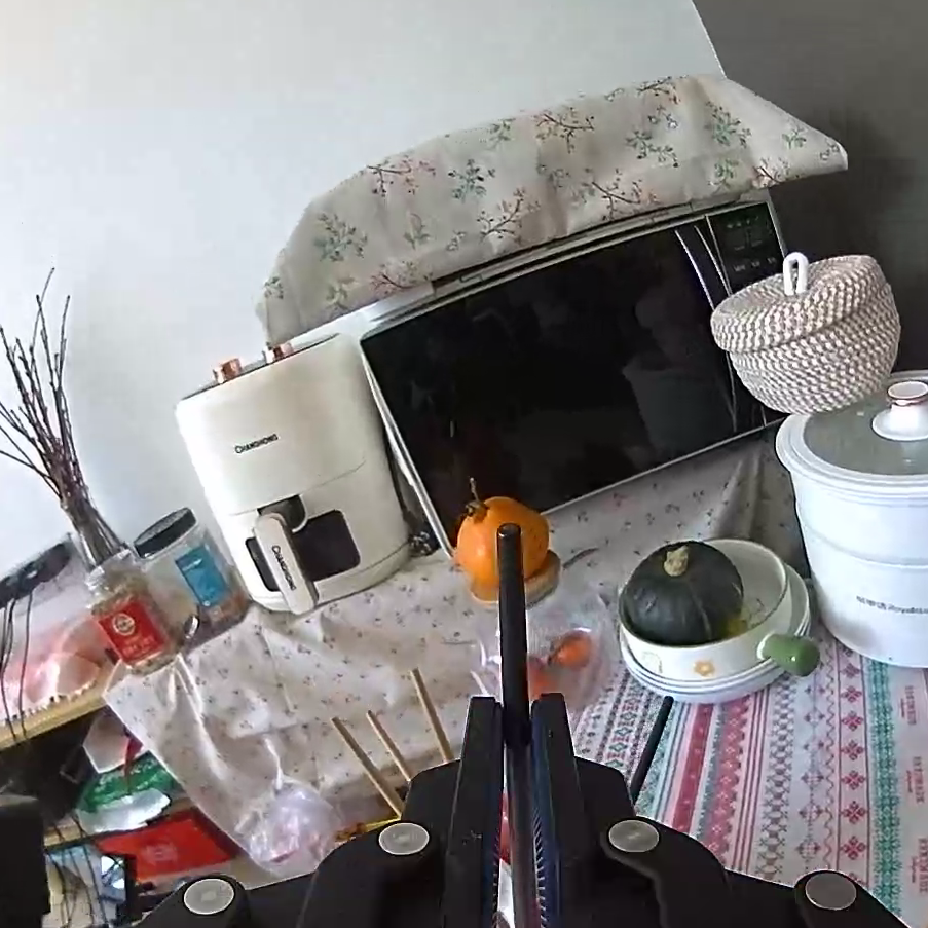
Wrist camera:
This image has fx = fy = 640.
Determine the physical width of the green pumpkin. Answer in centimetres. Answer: Approximately 10.1 cm.
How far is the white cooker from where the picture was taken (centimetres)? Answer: It's 35.3 cm away.
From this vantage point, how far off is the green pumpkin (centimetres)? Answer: Somewhere near 49.3 cm.
